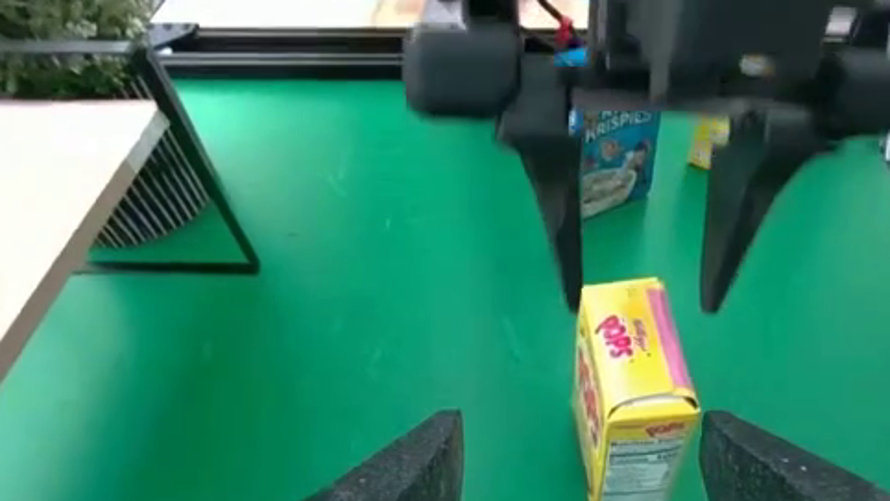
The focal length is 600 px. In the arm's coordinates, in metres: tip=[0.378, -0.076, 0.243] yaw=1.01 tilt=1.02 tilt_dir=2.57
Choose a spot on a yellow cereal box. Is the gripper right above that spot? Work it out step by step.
Yellow cereal box: at (632, 392)
Where the gripper would land: below the image
Offset right in the image ~ 0.034 m
Offset up in the image ~ 0.081 m
Image right, in the arm's axes = (cos(yaw), sin(yaw)) = (cos(1.01), sin(1.01)) = (0.532, 0.847)
Image up, in the arm's axes = (-sin(yaw), cos(yaw)) = (-0.847, 0.532)
Move = offset right * image right + offset up * image up = 0.034 * (0.532, 0.847) + 0.081 * (-0.847, 0.532) = (-0.051, 0.072) m
New position = tip + move = (0.378, -0.076) + (-0.051, 0.072) = (0.327, -0.004) m
Length of the move = sqrt((-0.051)**2 + 0.072**2) = 0.088 m
Lined up (within 0.02 m)? 0.088 >= 0.02, so no
